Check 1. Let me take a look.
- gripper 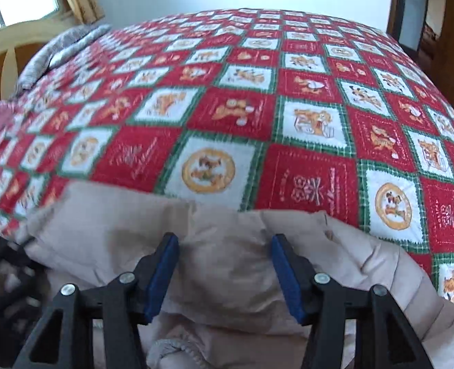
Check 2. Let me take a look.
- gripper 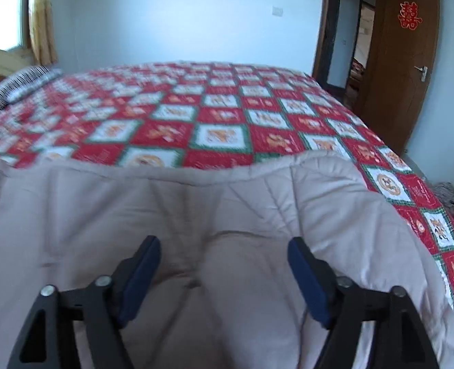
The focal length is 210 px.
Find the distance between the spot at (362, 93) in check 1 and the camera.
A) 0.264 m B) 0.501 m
A
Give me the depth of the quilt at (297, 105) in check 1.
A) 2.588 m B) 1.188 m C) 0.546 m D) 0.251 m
D
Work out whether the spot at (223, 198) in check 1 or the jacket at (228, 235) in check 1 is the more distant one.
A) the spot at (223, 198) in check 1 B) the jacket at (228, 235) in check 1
A
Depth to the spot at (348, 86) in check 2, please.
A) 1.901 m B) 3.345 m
B
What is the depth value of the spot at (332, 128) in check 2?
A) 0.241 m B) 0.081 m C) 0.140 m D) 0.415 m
D
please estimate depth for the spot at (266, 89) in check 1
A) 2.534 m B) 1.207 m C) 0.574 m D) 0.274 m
D
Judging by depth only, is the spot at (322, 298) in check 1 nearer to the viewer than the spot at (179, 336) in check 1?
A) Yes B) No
A
